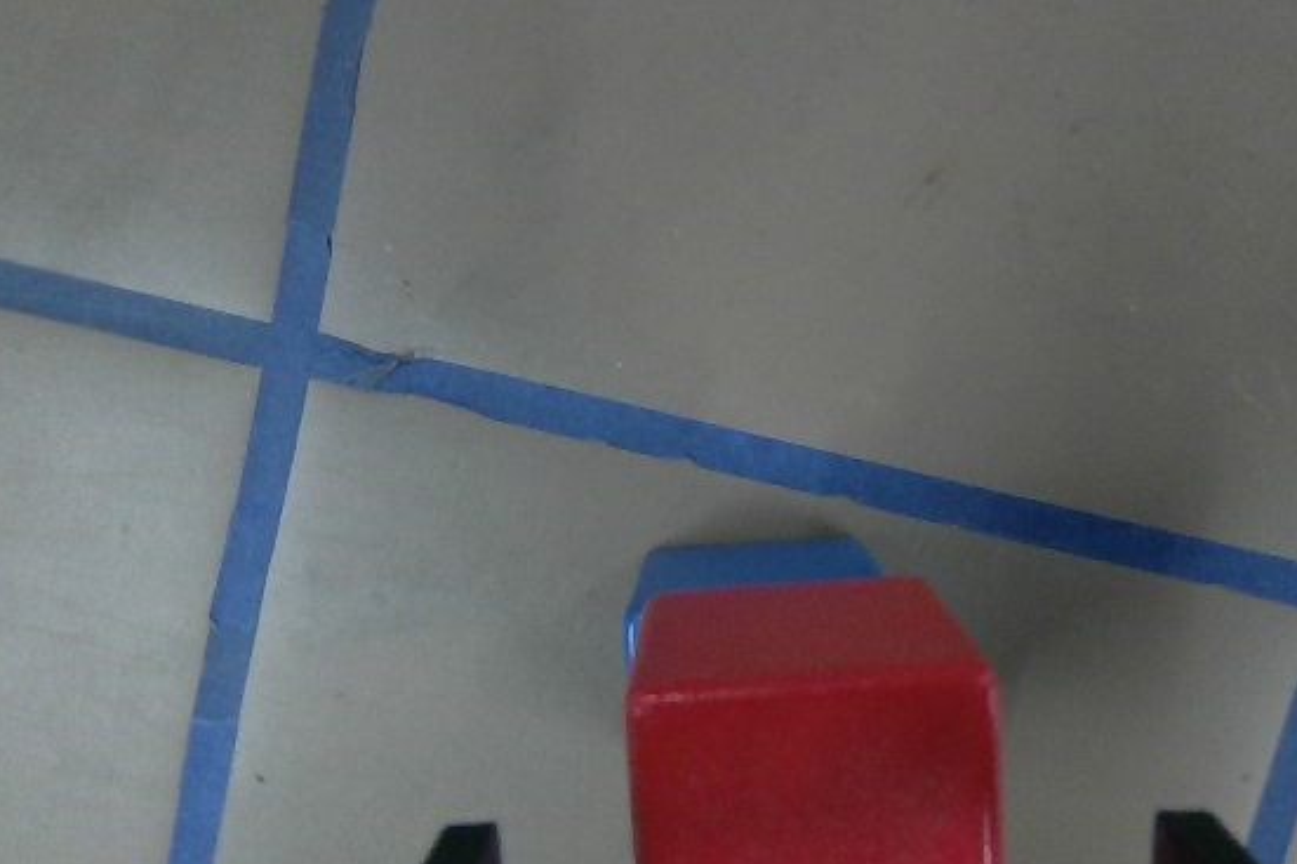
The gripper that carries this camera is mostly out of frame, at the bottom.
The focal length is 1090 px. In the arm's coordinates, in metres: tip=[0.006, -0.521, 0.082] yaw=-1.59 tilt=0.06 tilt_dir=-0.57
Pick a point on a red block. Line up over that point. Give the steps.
Red block: pixel (815, 796)
Going straight down, the gripper lands at: (819, 843)
Offset right in the image ≈ -0.001 m
Offset up in the image ≈ 0.014 m
Image right, in the arm's axes = (cos(yaw), sin(yaw)) = (cos(-1.59), sin(-1.59)) = (-0.019, -1.000)
Image up, in the arm's axes = (-sin(yaw), cos(yaw)) = (1.000, -0.019)
Move = offset right * image right + offset up * image up = -0.001 * (-0.019, -1.000) + 0.014 * (1.000, -0.019) = (0.014, 0.001) m
Target = tip + move = (0.006, -0.521) + (0.014, 0.001) = (0.020, -0.520) m
Length of the move = sqrt(0.014^2 + 0.001^2) = 0.014 m
Lined up already (within 0.02 m)? 0.014 < 0.02, so yes
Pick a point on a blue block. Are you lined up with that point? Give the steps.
Blue block: pixel (794, 561)
Going straight down, the gripper lands at: (819, 843)
Offset right in the image ≈ 0.002 m
Offset up in the image ≈ 0.032 m
Image right, in the arm's axes = (cos(yaw), sin(yaw)) = (cos(-1.59), sin(-1.59)) = (-0.019, -1.000)
Image up, in the arm's axes = (-sin(yaw), cos(yaw)) = (1.000, -0.019)
Move = offset right * image right + offset up * image up = 0.002 * (-0.019, -1.000) + 0.032 * (1.000, -0.019) = (0.032, -0.003) m
Target = tip + move = (0.006, -0.521) + (0.032, -0.003) = (0.038, -0.524) m
Length of the move = sqrt(0.032^2 + (-0.003)^2) = 0.032 m
Lined up (within 0.02 m)? 0.032 >= 0.02, so no
